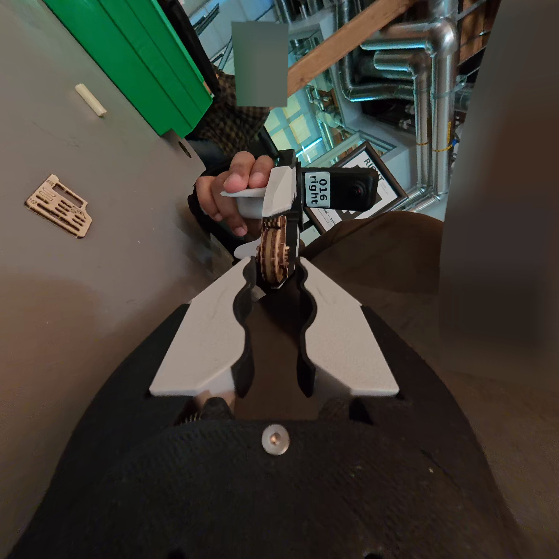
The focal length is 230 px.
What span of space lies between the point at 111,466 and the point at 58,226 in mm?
142

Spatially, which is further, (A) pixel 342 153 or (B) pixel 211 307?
(A) pixel 342 153

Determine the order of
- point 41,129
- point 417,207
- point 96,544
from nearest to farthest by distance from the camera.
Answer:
point 96,544
point 41,129
point 417,207

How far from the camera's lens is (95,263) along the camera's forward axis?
0.144 m

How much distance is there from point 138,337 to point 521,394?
26.7 cm

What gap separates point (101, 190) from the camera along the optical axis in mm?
183

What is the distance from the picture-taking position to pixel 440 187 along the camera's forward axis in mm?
2713

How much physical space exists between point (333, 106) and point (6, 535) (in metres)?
5.396

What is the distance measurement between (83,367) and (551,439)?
27.4cm

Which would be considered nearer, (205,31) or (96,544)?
(96,544)

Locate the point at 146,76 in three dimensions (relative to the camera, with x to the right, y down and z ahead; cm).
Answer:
(-18.0, -27.5, 31.9)

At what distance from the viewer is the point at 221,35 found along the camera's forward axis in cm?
469.5

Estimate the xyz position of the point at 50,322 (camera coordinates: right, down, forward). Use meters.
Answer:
(-0.104, 0.019, 0.106)

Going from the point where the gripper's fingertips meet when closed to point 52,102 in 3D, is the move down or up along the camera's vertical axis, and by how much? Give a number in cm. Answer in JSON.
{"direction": "up", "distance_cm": 12.6}

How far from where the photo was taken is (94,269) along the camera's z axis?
141 mm

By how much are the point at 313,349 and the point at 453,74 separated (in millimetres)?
2968

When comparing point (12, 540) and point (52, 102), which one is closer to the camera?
point (12, 540)

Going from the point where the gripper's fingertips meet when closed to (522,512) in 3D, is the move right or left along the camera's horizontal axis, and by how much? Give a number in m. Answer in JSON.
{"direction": "right", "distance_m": 0.143}

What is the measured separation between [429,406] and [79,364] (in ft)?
0.456

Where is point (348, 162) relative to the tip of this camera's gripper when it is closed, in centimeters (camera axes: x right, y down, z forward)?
(24.1, -39.4, 66.4)

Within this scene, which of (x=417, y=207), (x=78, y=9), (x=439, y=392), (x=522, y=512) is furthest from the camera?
(x=417, y=207)

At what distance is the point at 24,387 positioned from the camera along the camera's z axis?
8.8 cm

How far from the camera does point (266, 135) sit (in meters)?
2.168

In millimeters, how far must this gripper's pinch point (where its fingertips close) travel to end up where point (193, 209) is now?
174

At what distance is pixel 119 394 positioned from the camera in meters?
0.062

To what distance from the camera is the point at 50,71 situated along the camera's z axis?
20.4 cm

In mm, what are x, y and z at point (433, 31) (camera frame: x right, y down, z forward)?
(1199, -1936, 1831)
